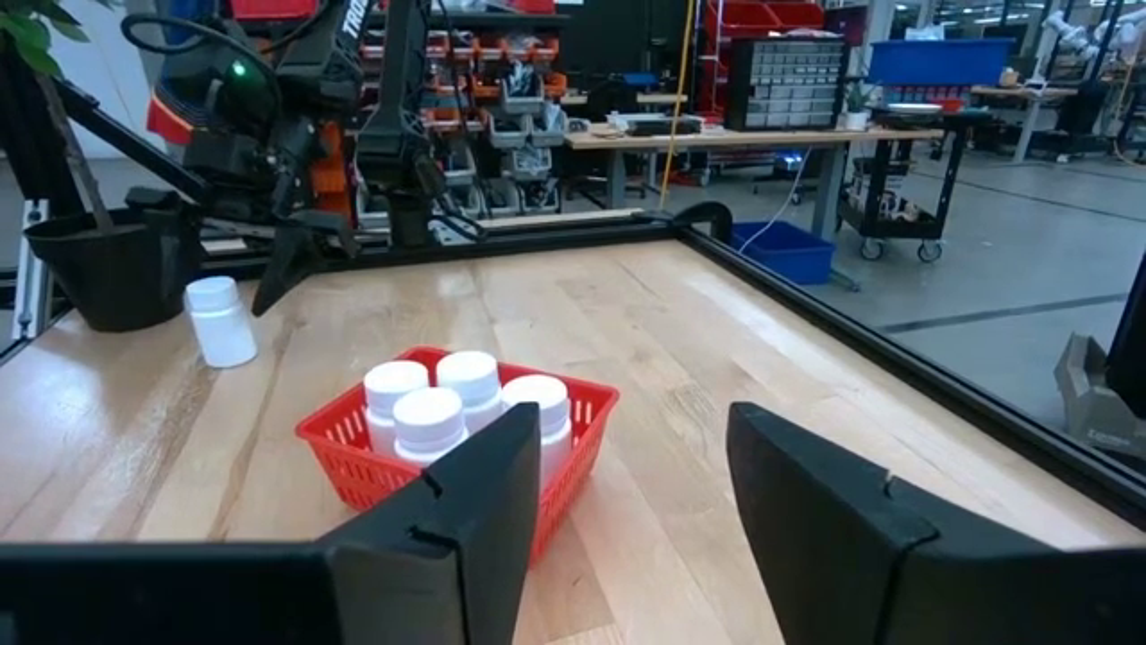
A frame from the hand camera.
(1) Coming at the bottle located at (221, 321) from the side opposite the white cap located at (400, 377): is that the left or right in the camera image?
Solution: left
(2) Drag the red basket located at (367, 475) horizontally toward the nearest side edge of the frame. Which of its sides is at the front, right or left?
Solution: left
(3) Hauling the bottle located at (221, 321) over to the white cap located at (400, 377), which side of the bottle located at (221, 321) is the leading side, left or right?
Solution: right
